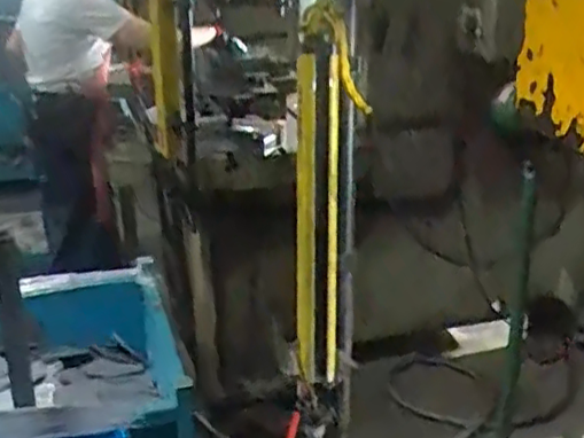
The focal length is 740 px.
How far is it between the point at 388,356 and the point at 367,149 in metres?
0.699

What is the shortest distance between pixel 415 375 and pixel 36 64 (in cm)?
132.8

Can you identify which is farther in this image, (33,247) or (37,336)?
(33,247)

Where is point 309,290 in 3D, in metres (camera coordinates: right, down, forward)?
(0.017, 0.069, 0.719)

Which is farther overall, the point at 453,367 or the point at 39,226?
the point at 39,226

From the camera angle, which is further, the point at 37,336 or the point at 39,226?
the point at 39,226

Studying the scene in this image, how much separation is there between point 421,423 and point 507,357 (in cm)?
31.2

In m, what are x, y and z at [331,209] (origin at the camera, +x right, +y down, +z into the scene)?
(0.037, -0.009, 0.709)

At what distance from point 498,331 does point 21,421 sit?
1622 mm

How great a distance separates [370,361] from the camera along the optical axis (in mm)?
2154

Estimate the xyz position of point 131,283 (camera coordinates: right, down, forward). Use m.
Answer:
(-0.403, 0.163, 1.878)

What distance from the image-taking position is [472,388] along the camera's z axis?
211.7 centimetres

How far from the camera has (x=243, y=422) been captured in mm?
2029

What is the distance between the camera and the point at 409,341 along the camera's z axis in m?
2.230

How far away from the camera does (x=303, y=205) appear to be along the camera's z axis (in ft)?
2.302

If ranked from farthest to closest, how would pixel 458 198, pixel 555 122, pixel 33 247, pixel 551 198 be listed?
pixel 33 247 → pixel 458 198 → pixel 551 198 → pixel 555 122

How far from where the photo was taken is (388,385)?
2.133 metres

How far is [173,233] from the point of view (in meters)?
1.758

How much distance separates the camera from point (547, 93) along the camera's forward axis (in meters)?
0.371

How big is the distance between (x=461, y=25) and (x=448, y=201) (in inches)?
20.06

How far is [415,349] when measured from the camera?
2.219 m

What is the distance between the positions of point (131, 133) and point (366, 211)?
67.7 cm

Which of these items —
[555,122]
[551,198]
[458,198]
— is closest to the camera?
[555,122]
